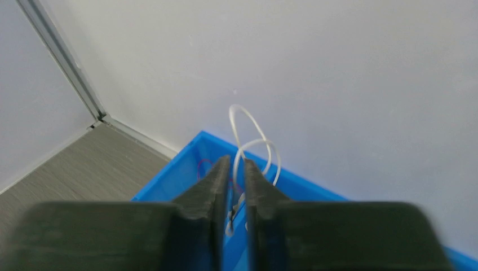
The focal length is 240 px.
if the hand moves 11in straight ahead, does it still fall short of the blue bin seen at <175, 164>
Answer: no
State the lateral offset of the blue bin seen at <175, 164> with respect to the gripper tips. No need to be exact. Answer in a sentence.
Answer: The lateral move that lines the hand up with the blue bin seen at <175, 164> is 0.11m to the left.
